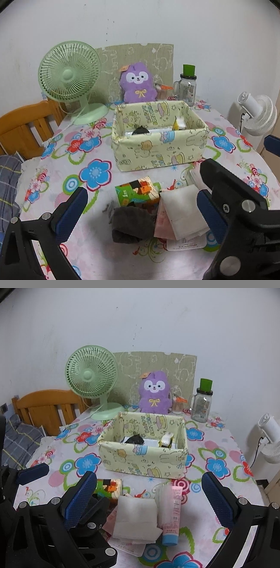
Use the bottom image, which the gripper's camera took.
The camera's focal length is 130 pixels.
How far back from the lens is pixel (168,470) in mm? Roughly is fine.
Answer:
283 millimeters
I wonder if pixel (67,533) is further away from the camera than the pink tube located at (171,512).
Answer:
no
Distance from camera to pixel (225,412): does it exceed 1400 millimeters?
Answer:
no
Which object lies further away from the lens, pixel (127,496) or pixel (157,445)?
Answer:
pixel (157,445)
Tell me if pixel (60,480) is farther away than pixel (94,439).
Answer:
no
Now find how far the pink tube located at (171,512) is from pixel (225,412). (Unit: mm) Roughly is fine.
Answer:
645 millimeters
